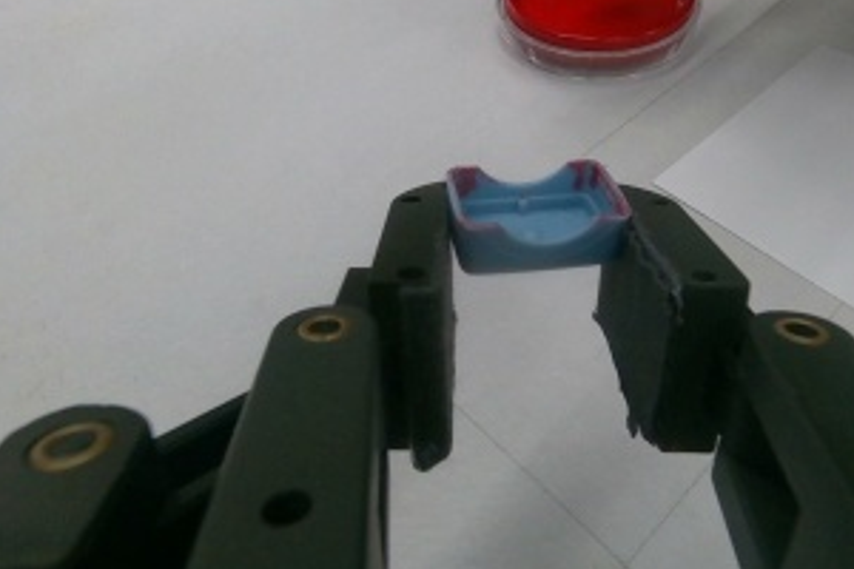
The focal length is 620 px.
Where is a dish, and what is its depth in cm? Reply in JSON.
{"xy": [602, 4], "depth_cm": 24.3}
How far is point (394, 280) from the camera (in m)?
0.077
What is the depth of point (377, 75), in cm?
24.5
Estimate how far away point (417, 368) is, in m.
0.079
